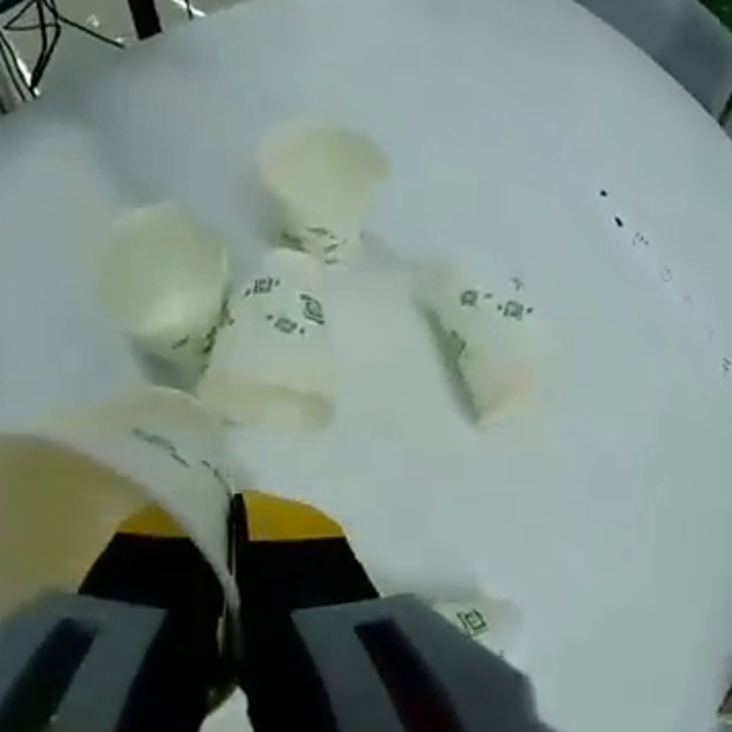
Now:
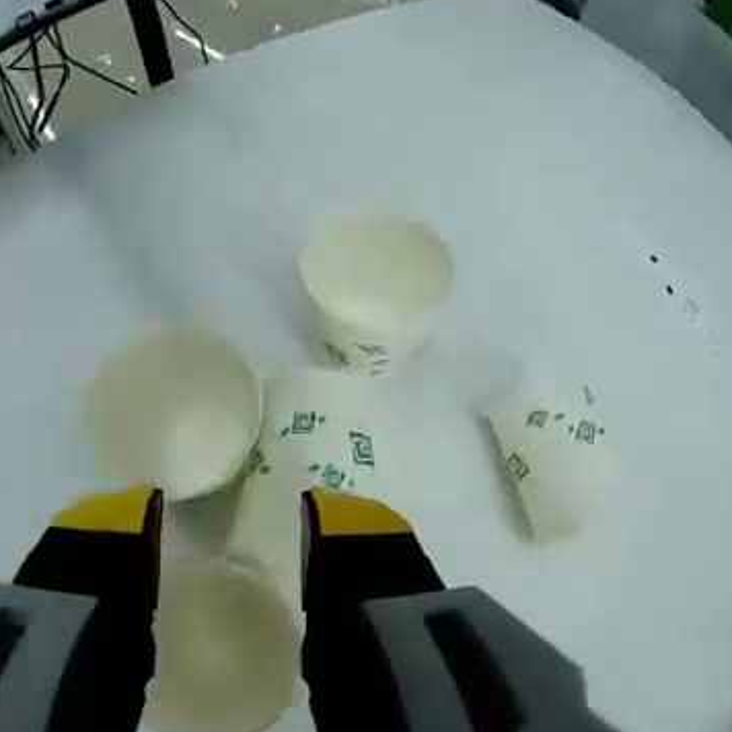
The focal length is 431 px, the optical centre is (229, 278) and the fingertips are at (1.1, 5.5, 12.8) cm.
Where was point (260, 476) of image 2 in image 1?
[228, 327]
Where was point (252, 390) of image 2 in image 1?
[219, 259]
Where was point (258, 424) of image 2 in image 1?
[224, 285]
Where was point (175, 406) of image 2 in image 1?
[155, 272]
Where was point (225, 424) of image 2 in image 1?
[197, 284]
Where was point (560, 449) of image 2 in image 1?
[491, 325]
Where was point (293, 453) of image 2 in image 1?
[254, 308]
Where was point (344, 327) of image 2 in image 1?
[297, 216]
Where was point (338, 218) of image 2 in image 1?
[295, 129]
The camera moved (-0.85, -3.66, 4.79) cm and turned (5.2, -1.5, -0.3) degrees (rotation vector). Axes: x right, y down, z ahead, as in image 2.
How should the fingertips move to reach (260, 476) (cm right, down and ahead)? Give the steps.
Match in image 1: (228, 327)
Lens distortion: too large to triangulate
Depth ~ 16.2 cm
Right of the camera ~ 1.2 cm
Down from the camera ~ 8.0 cm
From the fingertips = (right, down, depth) - fingertips = (1.2, 8.0, 16.2) - (1.1, 5.5, 12.8) = (0.1, 2.5, 3.4) cm
Between the fingers? no
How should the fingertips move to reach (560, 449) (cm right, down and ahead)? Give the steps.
Match in image 1: (491, 325)
Lens distortion: too large to triangulate
Depth ~ 14.7 cm
Right of the camera ~ 15.6 cm
Down from the camera ~ 8.1 cm
From the fingertips = (right, down, depth) - fingertips = (15.6, 8.1, 14.7) - (1.1, 5.5, 12.8) = (14.5, 2.6, 1.9) cm
Between the fingers? no
